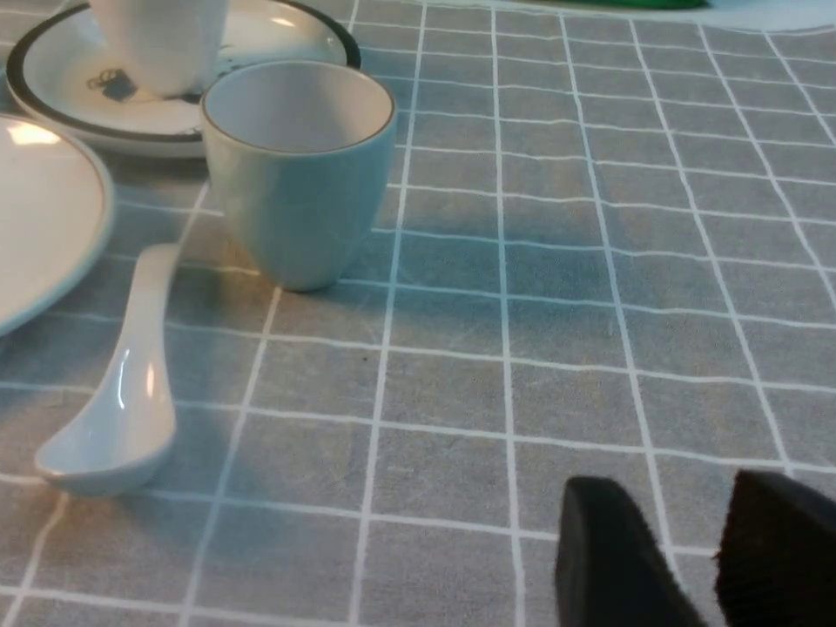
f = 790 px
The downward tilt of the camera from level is 42°.
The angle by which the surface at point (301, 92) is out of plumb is 19°.
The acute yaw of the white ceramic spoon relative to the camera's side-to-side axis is 88°.
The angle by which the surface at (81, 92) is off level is 12°.
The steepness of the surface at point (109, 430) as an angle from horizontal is 11°.
